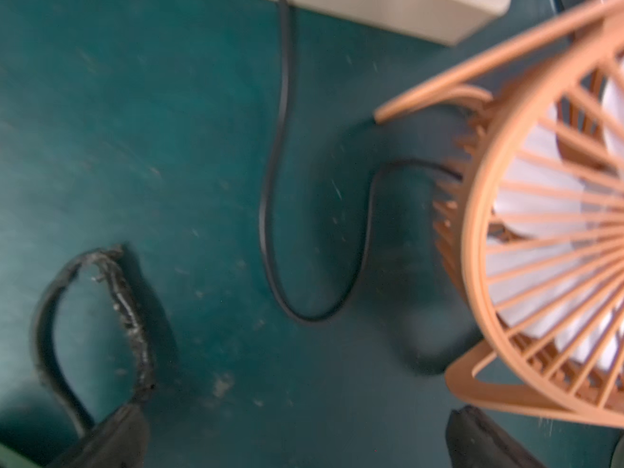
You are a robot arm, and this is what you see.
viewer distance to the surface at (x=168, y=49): 11.9 centimetres
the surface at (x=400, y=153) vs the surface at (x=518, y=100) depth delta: 7.6 centimetres
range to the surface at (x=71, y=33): 10.3 centimetres
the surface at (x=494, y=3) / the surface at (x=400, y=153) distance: 6.9 centimetres
